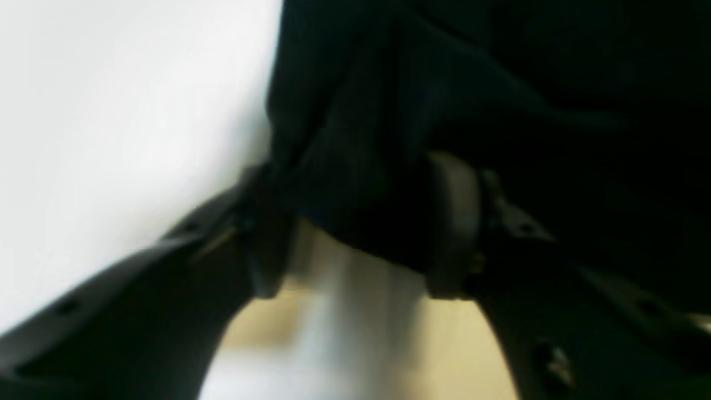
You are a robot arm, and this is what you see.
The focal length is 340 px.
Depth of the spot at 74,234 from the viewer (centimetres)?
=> 10.5 centimetres.
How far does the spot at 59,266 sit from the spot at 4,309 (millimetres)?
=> 19 millimetres.
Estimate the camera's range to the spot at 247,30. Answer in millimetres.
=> 117 millimetres.
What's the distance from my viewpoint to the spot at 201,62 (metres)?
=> 0.116 metres.
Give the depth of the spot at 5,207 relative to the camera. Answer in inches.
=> 4.2 inches.
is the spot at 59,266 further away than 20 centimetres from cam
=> No.
